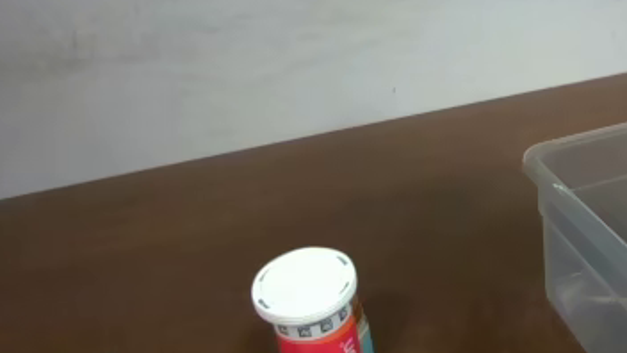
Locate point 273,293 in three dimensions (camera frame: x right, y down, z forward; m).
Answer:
(-0.012, 0.037, 0.186)

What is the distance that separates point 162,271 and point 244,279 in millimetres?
72

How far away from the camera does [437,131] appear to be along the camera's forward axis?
1.944 ft

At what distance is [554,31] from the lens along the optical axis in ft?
2.013

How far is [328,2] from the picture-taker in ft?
1.912

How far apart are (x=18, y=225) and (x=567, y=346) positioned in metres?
0.496

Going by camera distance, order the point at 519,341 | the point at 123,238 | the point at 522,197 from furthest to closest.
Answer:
1. the point at 123,238
2. the point at 522,197
3. the point at 519,341

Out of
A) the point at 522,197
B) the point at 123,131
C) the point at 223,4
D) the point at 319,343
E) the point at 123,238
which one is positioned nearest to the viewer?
the point at 319,343

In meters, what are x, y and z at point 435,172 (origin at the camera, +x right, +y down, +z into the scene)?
(0.111, -0.004, 0.517)

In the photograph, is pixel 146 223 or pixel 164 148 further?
pixel 164 148

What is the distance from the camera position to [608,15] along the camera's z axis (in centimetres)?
61.0

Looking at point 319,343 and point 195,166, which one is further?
point 195,166

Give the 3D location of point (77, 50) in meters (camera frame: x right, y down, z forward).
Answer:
(-0.217, -0.118, 0.586)

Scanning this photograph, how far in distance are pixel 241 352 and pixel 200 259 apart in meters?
0.119

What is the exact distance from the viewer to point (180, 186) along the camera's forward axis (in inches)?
23.20

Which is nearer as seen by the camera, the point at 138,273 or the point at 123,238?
the point at 138,273

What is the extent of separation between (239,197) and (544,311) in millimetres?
301

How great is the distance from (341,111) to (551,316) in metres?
0.356

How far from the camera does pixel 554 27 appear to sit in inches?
24.07

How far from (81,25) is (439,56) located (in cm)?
34.9

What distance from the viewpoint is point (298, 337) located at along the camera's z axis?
0.596 feet

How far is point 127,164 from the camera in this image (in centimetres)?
63.8

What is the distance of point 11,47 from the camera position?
1.905 ft
